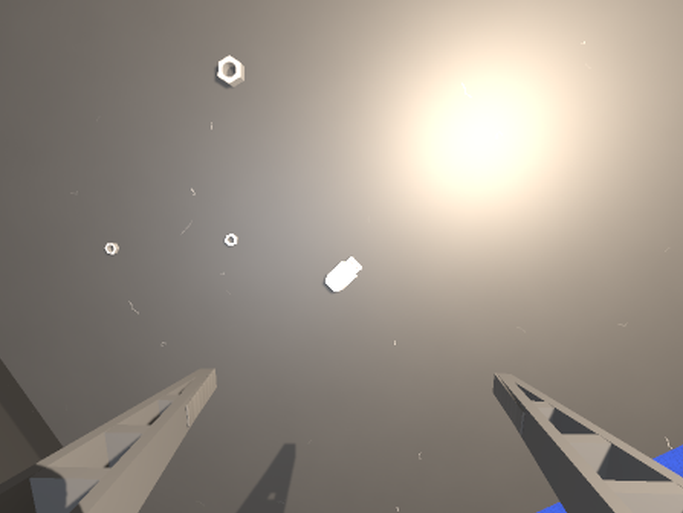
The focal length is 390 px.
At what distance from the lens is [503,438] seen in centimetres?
35.5

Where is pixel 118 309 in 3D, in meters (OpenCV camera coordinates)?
(-0.215, 0.051, 0.374)

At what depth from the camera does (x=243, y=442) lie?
0.38 m

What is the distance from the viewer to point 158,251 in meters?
0.36

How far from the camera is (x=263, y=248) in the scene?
1.167 ft

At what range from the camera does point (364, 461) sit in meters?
0.37

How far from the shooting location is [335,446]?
370 mm

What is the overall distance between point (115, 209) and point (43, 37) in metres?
0.16

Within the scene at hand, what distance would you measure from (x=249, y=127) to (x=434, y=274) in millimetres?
207

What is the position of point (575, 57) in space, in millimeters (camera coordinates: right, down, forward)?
(187, -159, 317)

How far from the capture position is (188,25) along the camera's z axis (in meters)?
0.34

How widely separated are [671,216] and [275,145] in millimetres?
337

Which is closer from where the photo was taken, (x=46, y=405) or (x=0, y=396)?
(x=46, y=405)

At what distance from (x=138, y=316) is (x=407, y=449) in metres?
0.29

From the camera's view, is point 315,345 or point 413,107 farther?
point 315,345

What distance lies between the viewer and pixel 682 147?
1.039 ft

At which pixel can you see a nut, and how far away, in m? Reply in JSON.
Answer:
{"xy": [226, 66], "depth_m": 0.337}

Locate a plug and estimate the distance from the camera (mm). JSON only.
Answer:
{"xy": [343, 274], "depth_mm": 343}

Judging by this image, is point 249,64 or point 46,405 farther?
point 46,405
